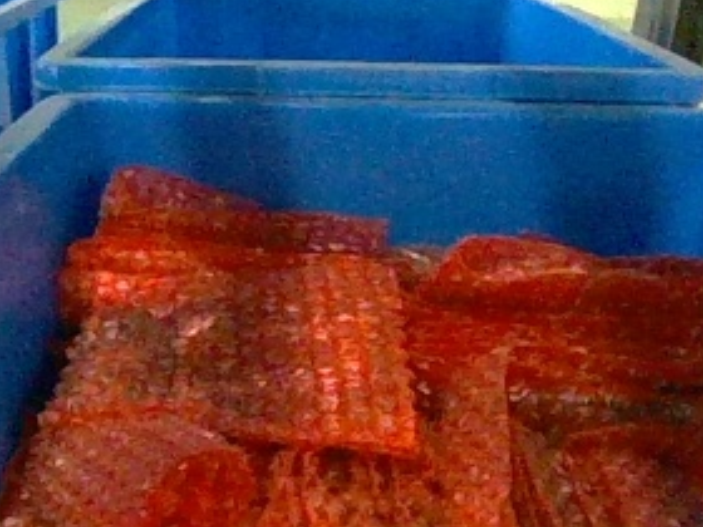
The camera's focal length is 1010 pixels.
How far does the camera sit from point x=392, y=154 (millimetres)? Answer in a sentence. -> I'd say 514 millimeters.
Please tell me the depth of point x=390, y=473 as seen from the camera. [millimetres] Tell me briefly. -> Somewhere near 361 millimeters.
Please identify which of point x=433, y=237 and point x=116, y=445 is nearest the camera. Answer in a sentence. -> That's point x=116, y=445.
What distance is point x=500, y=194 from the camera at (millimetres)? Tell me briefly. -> Roughly 525 millimeters.
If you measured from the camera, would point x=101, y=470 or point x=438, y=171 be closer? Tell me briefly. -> Point x=101, y=470, it seems.
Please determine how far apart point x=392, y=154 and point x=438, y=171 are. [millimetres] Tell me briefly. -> Best guess: 25 millimeters.
